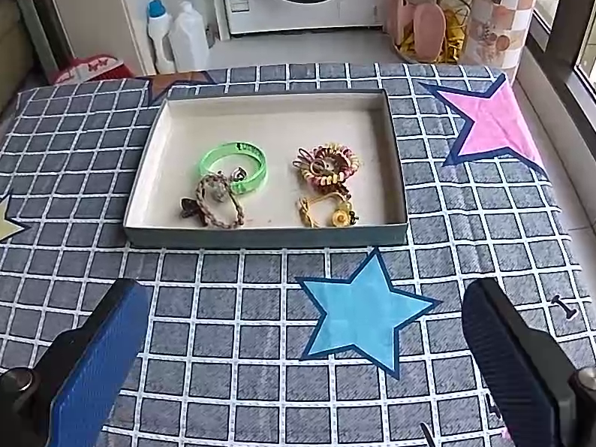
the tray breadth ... 30.5 cm
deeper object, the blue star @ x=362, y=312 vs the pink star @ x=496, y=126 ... the pink star
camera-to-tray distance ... 59.0 cm
